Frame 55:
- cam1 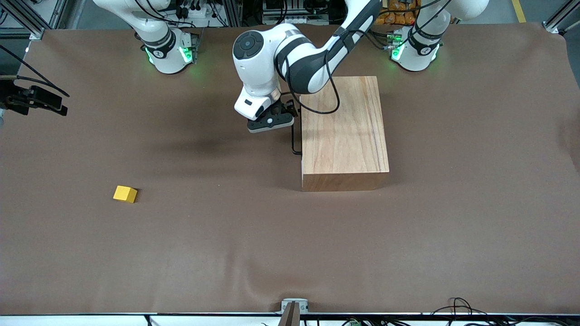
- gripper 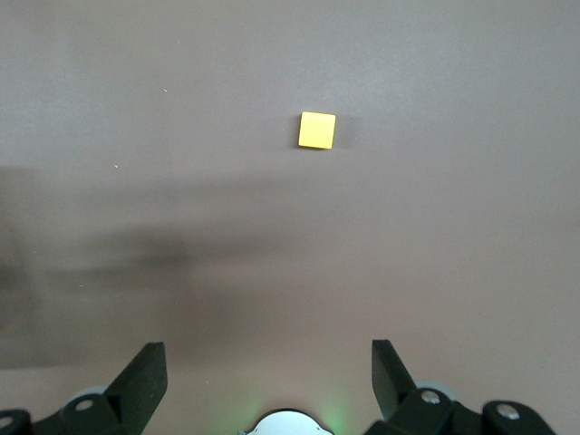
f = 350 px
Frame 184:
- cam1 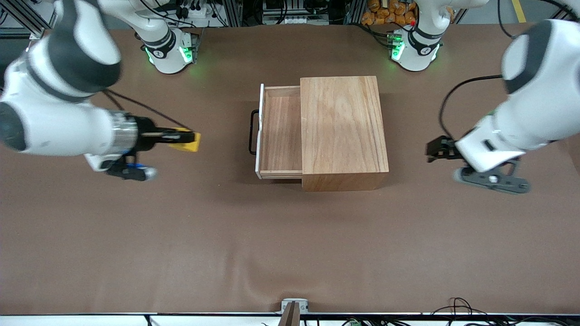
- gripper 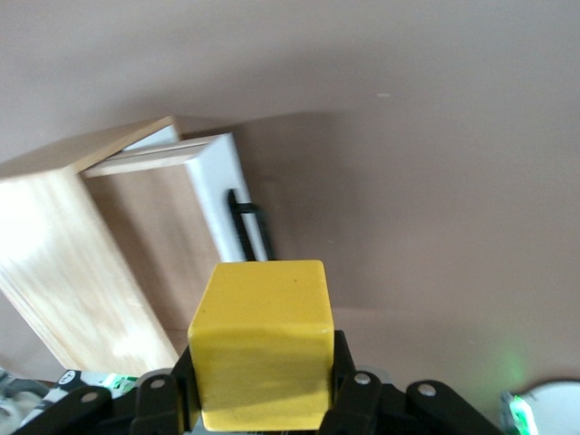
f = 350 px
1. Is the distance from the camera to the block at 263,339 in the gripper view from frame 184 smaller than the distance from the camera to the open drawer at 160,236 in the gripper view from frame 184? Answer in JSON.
{"estimate": true}
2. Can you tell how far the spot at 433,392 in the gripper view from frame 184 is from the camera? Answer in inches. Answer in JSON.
{"estimate_in": 4.1}
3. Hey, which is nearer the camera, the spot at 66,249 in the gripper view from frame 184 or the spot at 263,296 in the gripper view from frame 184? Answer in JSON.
{"estimate": "spot at 263,296 in the gripper view from frame 184"}
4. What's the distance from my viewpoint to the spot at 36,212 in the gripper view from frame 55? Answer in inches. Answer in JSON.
{"estimate_in": 24.3}
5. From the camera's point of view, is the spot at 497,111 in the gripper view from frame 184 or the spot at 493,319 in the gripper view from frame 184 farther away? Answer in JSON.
{"estimate": "spot at 493,319 in the gripper view from frame 184"}
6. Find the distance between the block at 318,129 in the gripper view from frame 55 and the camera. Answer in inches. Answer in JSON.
{"estimate_in": 20.7}
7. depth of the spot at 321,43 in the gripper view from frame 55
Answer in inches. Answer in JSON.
{"estimate_in": 21.1}
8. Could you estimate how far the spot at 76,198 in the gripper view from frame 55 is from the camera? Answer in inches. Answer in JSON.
{"estimate_in": 24.0}
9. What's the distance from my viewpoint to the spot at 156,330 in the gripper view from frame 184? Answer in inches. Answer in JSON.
{"estimate_in": 16.6}
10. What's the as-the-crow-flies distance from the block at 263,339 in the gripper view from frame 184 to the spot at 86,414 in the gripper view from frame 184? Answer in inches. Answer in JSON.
{"estimate_in": 2.2}
